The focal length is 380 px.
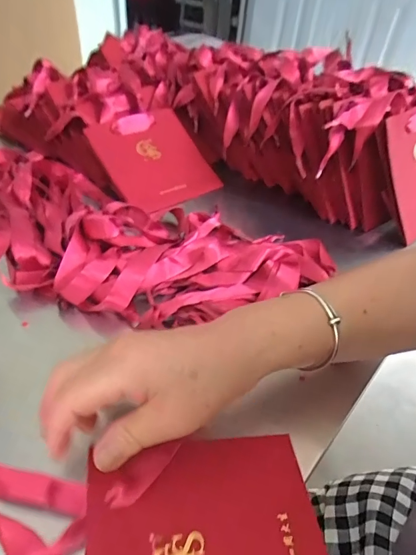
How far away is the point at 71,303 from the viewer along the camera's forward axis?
13.75 inches

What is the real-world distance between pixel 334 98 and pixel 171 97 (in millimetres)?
240

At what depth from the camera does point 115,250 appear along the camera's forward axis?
37.3 centimetres

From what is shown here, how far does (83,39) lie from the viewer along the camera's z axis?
4.611 ft

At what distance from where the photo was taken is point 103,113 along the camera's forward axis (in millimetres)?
547

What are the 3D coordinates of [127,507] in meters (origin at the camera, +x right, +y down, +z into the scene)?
(-0.047, 0.136, 0.203)

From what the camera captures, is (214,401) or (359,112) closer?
(214,401)

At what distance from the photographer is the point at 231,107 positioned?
21.66 inches

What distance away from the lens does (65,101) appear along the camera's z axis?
21.57 inches

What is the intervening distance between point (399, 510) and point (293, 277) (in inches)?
9.81

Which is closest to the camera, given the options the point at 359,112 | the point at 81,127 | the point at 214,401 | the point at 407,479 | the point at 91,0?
the point at 214,401

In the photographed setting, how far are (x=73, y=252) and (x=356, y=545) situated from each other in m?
0.40

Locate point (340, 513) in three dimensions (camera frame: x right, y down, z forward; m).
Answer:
(0.140, 0.250, 0.376)

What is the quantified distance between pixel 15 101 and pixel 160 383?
21.53 inches

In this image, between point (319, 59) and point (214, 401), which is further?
point (319, 59)

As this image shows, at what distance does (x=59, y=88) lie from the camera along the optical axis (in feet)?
1.82

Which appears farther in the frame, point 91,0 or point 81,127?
point 91,0

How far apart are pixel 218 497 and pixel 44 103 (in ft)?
1.81

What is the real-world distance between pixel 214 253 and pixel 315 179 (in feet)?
0.63

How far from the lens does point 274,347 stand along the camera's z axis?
22.4 cm

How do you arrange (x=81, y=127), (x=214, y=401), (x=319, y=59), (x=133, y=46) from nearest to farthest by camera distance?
1. (x=214, y=401)
2. (x=81, y=127)
3. (x=319, y=59)
4. (x=133, y=46)

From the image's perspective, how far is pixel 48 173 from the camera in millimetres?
494

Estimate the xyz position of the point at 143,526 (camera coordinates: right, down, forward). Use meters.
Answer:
(-0.038, 0.145, 0.199)
